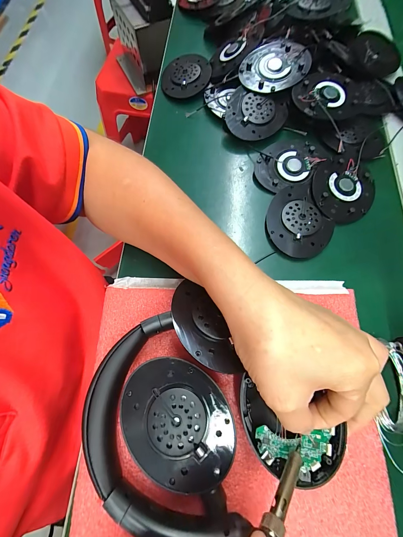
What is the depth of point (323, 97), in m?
0.284
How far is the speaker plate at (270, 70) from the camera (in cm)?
29.3
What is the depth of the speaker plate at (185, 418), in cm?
17.4
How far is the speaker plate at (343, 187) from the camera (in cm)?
26.5
